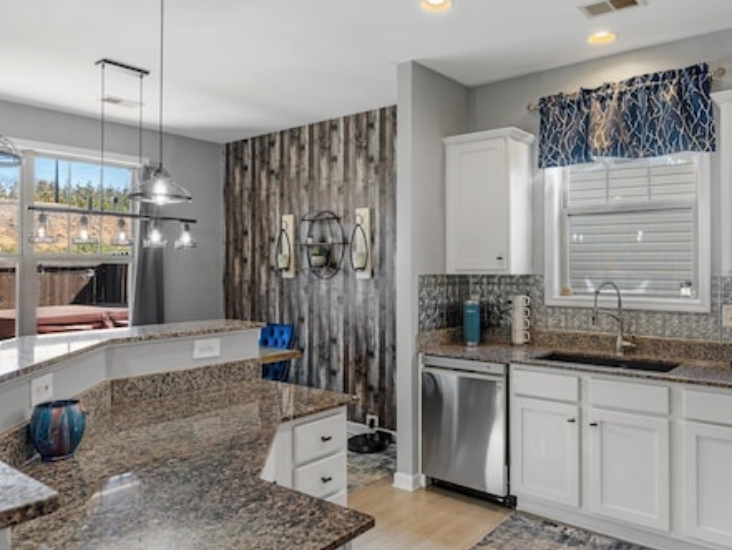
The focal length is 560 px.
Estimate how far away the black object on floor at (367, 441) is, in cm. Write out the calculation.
Opposite edges: (347, 447), (392, 439)
True span ≈ 37.3 cm
Span in pixels = sqrt((392 - 347)^2 + (447 - 439)^2) = 46 px
Distance from the camera = focal length * true span / span in pixels = 560 * 37.3 / 46 = 454.1 cm
